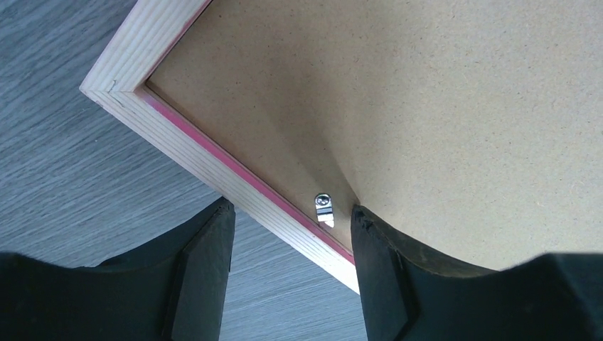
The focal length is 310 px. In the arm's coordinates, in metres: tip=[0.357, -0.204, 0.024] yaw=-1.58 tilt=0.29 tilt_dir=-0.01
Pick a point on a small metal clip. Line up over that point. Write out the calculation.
Small metal clip: pixel (323, 202)
Spot straight below the gripper: (295, 193)
Gap right in the picture ≈ 0.015 m
Gap up in the picture ≈ -0.006 m
Picture right, in the arm's axes = (cos(yaw), sin(yaw)) = (cos(-1.58), sin(-1.58)) = (-0.009, -1.000)
Picture up, in the arm's axes = (-sin(yaw), cos(yaw)) = (1.000, -0.009)
Move = gap right * picture right + gap up * picture up = 0.015 * (-0.009, -1.000) + (-0.006) * (1.000, -0.009) = (-0.006, -0.015) m
Goal = tip + move = (0.357, -0.204) + (-0.006, -0.015) = (0.351, -0.219) m
Distance to move = sqrt((-0.006)^2 + (-0.015)^2) = 0.016 m
Lined up already (within 0.02 m)? 0.016 < 0.02, so yes
